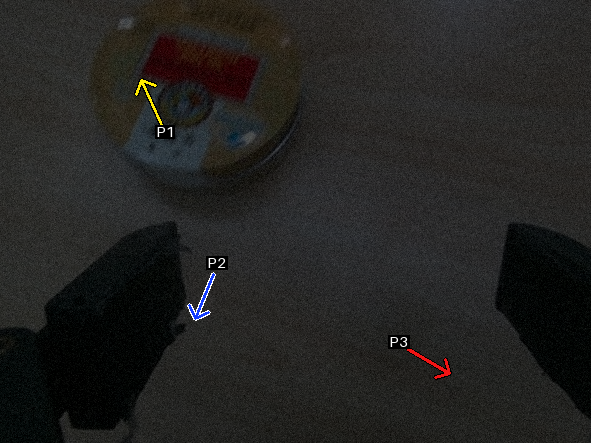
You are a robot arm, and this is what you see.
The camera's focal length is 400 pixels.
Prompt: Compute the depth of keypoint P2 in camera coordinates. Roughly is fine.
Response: About 134mm from the camera.

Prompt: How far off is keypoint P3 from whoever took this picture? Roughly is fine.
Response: That's 128mm.

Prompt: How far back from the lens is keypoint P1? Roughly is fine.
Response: That's 133mm.

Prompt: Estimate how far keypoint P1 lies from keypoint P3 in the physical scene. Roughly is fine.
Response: approx 139mm

